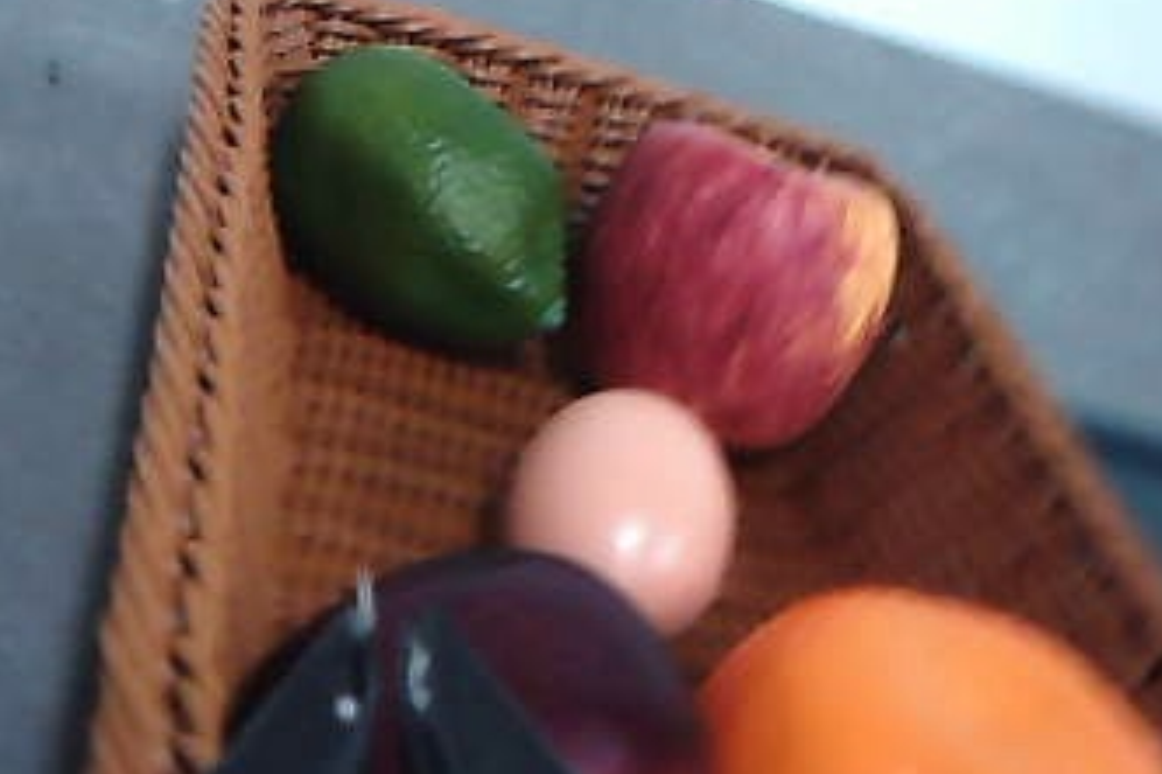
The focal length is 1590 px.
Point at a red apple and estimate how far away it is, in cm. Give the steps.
Location: (733, 264)
Edge pixels: (590, 239), (874, 340)
Apparent span = √((874 - 590)² + (340 - 239)²) = 301 px
Actual span ≈ 6.8 cm
Depth = focal length · actual span / apparent span = 1590 · 6.8 / 301 = 35.9 cm
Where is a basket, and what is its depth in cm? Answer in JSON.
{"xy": [313, 450], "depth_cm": 33.5}
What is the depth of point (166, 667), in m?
0.204
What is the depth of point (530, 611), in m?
0.221
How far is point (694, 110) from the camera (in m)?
0.429
